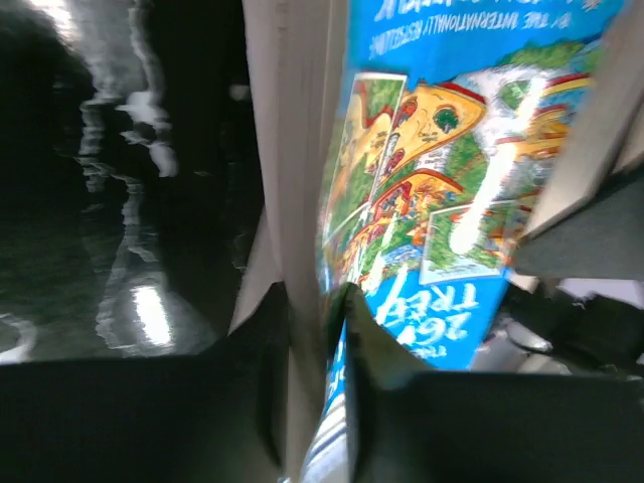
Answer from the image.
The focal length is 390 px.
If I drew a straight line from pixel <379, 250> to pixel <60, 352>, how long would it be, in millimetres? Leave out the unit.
118
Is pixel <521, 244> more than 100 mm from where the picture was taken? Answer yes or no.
yes
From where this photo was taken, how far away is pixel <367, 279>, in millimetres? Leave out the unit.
157
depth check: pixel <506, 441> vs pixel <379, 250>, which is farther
pixel <379, 250>
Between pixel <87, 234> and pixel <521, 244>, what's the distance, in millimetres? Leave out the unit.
155
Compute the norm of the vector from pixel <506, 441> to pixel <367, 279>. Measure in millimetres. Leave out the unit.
127
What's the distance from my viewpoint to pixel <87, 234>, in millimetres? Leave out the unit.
117
